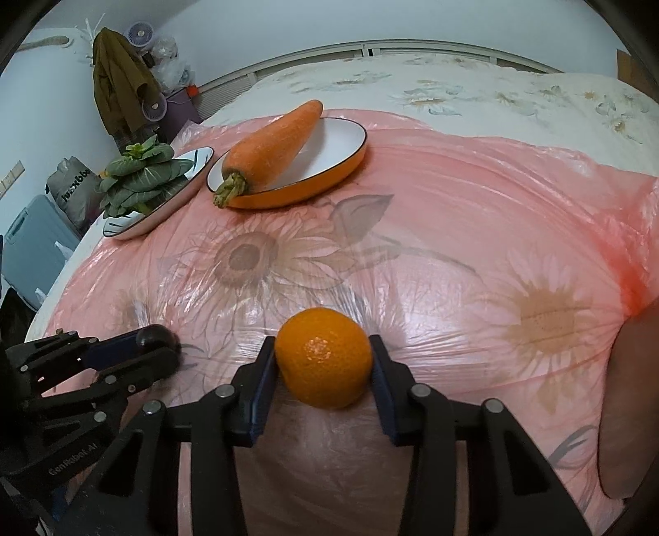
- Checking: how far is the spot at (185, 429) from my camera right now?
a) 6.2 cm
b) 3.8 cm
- a)
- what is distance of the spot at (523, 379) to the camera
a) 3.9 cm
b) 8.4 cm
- b)
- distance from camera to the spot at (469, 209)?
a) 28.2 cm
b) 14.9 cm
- b)
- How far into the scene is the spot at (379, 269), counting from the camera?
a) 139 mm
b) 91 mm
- a)
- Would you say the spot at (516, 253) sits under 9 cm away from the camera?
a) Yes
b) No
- b)
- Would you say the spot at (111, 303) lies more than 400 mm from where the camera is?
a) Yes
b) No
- b)
